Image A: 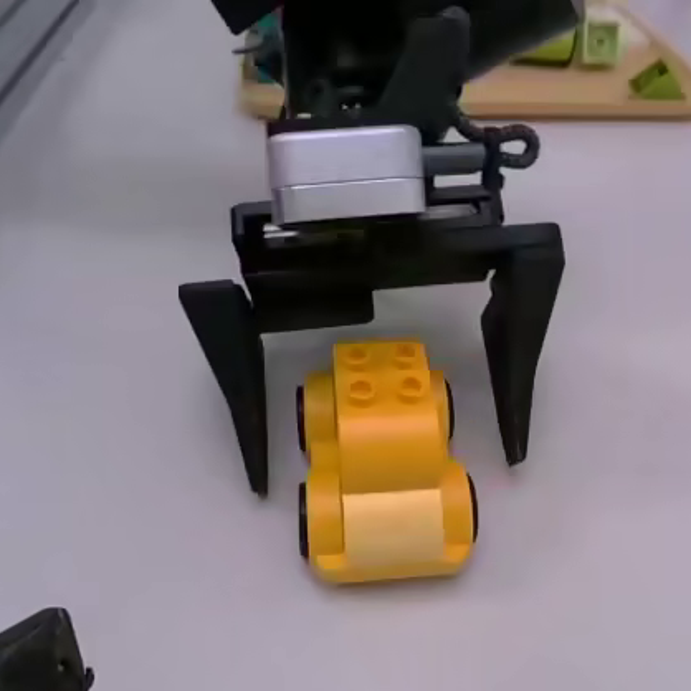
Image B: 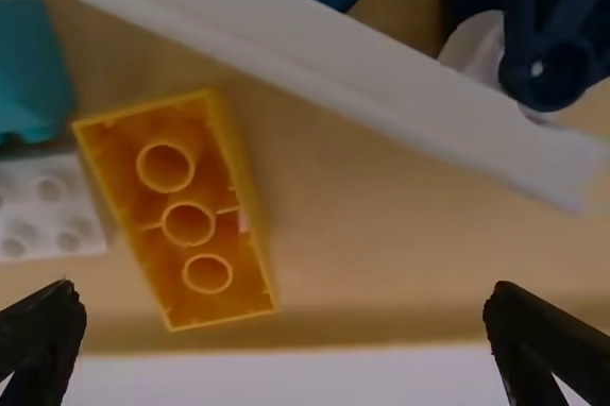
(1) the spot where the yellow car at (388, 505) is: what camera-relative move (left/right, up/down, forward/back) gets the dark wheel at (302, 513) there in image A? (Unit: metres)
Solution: 0.028 m right / 0.004 m up / 0.011 m back
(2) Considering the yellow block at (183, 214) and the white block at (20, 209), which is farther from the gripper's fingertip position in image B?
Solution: The white block
